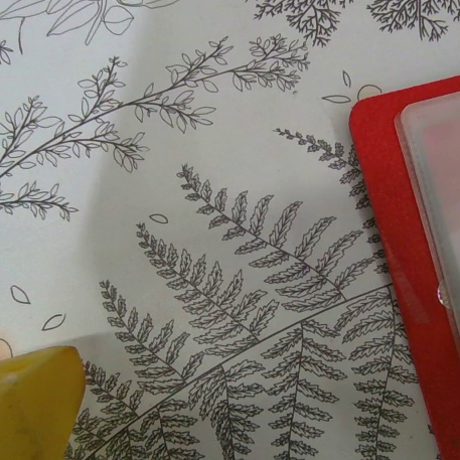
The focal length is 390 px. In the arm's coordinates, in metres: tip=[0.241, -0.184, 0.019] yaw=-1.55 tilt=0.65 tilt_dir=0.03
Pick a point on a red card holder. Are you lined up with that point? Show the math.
Red card holder: pixel (435, 346)
Spot straight below the gripper: (277, 358)
Gap right in the picture ~ 0.039 m
Gap up in the picture ~ 0.002 m
Picture right, in the arm's axes = (cos(yaw), sin(yaw)) = (cos(-1.55), sin(-1.55)) = (0.021, -1.000)
Picture up, in the arm's axes = (-sin(yaw), cos(yaw)) = (1.000, 0.021)
Move = gap right * picture right + gap up * picture up = 0.039 * (0.021, -1.000) + 0.002 * (1.000, 0.021) = (0.003, -0.039) m
Goal = tip + move = (0.241, -0.184) + (0.003, -0.039) = (0.244, -0.223) m
Length of the move = sqrt(0.003**2 + (-0.039)**2) = 0.039 m
Lined up (within 0.02 m)? 0.039 >= 0.02, so no
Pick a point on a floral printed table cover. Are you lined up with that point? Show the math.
Floral printed table cover: pixel (158, 210)
Spot straight below the gripper: (277, 358)
Gap right in the picture ~ -0.031 m
Gap up in the picture ~ 0.039 m
Picture right, in the arm's axes = (cos(yaw), sin(yaw)) = (cos(-1.55), sin(-1.55)) = (0.021, -1.000)
Picture up, in the arm's axes = (-sin(yaw), cos(yaw)) = (1.000, 0.021)
Move = gap right * picture right + gap up * picture up = -0.031 * (0.021, -1.000) + 0.039 * (1.000, 0.021) = (0.038, 0.032) m
Goal = tip + move = (0.241, -0.184) + (0.038, 0.032) = (0.279, -0.152) m
Length of the move = sqrt(0.038**2 + 0.032**2) = 0.050 m
Lined up (within 0.02 m)? 0.050 >= 0.02, so no
